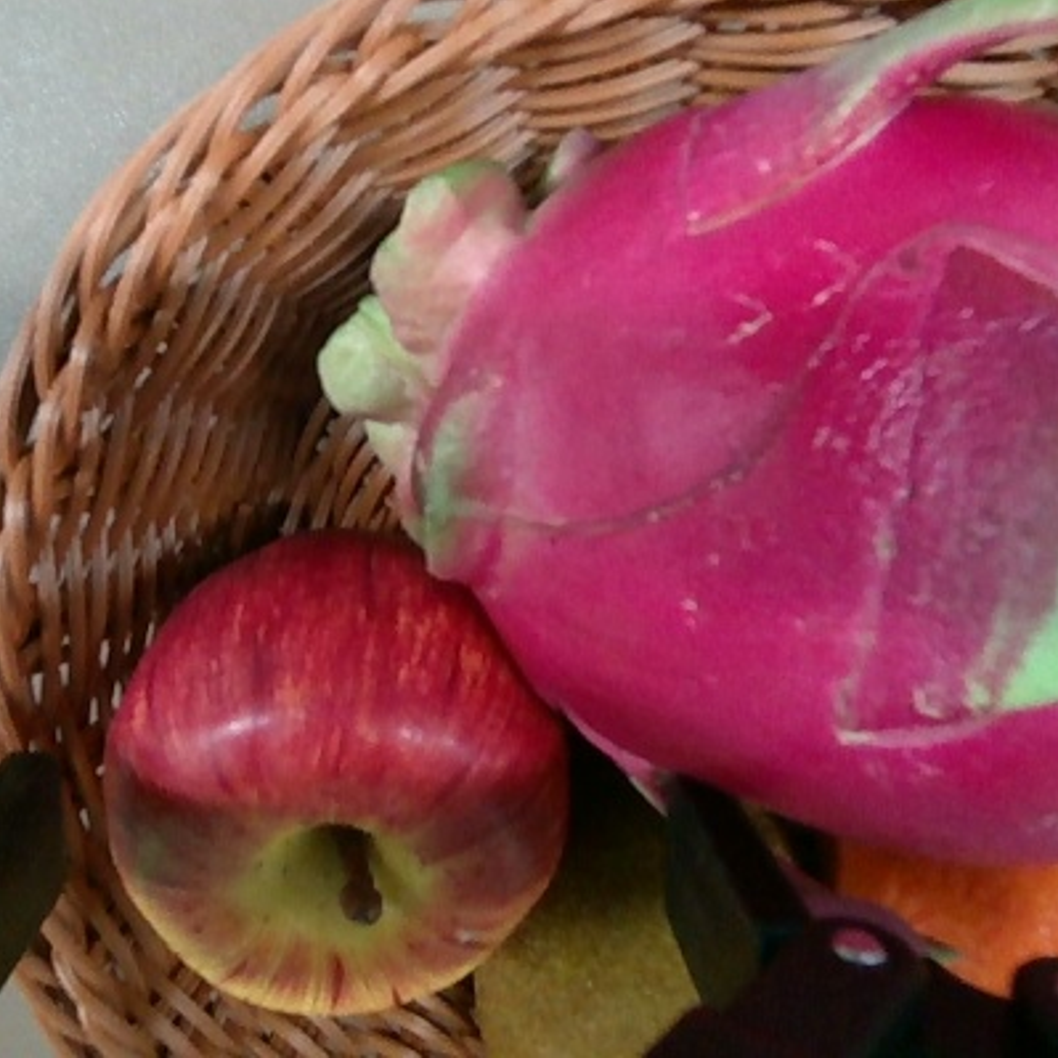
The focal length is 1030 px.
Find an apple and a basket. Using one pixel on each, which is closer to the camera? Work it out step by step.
Apple: pixel (335, 770), depth ~ 14.1 cm
Basket: pixel (144, 396), depth ~ 16.4 cm
Compare the depths: 14.1 < 16.4
Closer: apple
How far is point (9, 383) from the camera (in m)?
0.15
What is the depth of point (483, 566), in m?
0.14
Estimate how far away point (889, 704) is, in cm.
11.0
